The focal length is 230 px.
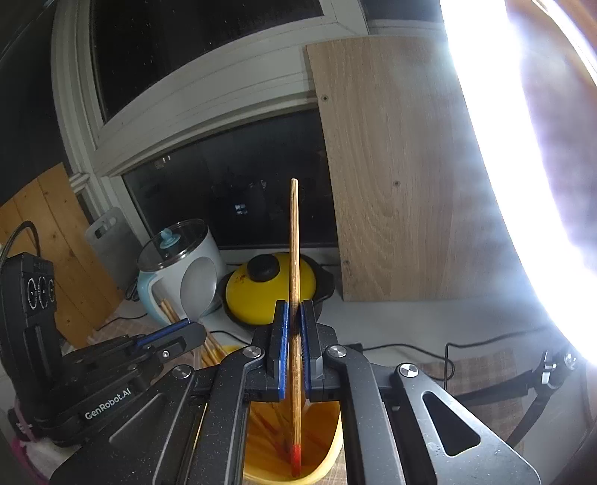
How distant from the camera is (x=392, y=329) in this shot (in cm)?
32.3

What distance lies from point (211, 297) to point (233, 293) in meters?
0.183

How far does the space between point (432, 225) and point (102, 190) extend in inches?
31.28

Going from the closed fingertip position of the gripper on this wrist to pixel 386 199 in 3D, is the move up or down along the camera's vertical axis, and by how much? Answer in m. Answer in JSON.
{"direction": "up", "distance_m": 0.102}

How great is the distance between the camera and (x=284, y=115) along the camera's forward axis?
34.7 centimetres

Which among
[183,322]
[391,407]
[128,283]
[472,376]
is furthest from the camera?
[128,283]

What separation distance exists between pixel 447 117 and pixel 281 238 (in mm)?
410

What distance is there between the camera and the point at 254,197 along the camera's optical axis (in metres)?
0.471

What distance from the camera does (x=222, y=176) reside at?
45.6 centimetres

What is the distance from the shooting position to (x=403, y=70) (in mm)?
194

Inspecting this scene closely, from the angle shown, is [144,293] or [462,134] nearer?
[462,134]

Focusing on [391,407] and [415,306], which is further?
[415,306]

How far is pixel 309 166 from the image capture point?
399mm

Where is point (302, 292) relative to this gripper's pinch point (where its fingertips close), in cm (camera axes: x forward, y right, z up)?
(19.6, 0.9, -2.8)

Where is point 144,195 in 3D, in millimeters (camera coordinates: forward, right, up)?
(547, -432, 150)

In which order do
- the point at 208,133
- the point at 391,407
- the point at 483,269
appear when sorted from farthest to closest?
1. the point at 208,133
2. the point at 483,269
3. the point at 391,407

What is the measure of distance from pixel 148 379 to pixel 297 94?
1.176 ft

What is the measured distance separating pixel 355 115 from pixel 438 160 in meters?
0.122

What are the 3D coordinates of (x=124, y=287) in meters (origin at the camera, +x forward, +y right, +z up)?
(0.547, -0.514, -0.118)

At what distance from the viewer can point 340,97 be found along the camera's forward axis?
9.38 inches

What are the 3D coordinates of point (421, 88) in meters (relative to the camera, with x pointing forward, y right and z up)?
(0.199, 0.156, 0.195)

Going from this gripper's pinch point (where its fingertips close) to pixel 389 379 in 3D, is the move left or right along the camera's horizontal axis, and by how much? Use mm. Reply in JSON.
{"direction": "right", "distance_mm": 33}

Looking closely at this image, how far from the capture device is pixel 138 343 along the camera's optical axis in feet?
0.422

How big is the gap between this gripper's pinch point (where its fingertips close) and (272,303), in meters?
0.185

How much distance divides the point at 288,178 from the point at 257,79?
200 millimetres

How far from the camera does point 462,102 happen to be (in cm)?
18.7

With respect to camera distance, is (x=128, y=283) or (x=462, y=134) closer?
(x=462, y=134)
